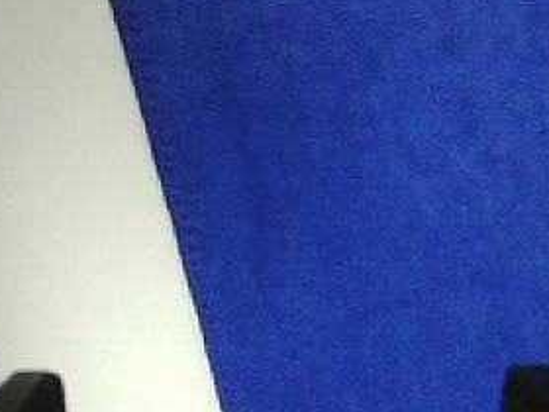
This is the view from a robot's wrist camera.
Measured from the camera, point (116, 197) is 24.4 centimeters away.
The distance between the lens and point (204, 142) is 25.0 centimeters.
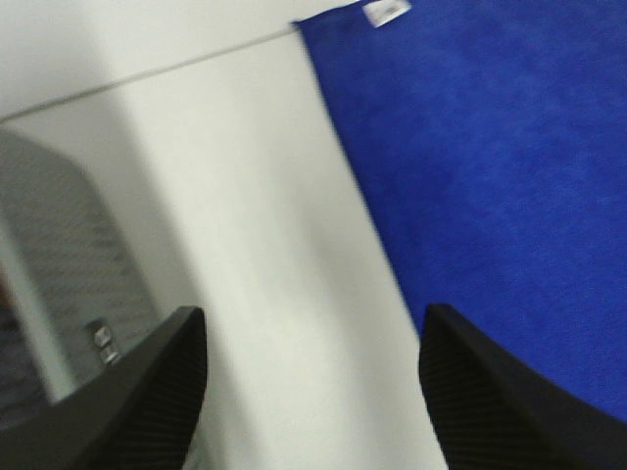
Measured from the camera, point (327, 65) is 37.0 centimeters away.
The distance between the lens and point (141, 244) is 36.1 centimeters.
